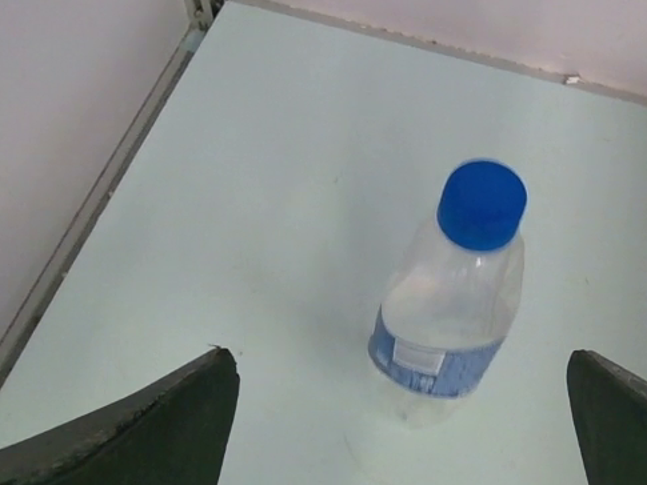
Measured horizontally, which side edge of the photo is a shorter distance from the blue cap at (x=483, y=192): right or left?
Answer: Right
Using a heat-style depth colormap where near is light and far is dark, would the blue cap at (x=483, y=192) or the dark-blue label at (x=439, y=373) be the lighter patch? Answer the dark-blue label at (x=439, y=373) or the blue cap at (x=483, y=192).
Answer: The blue cap
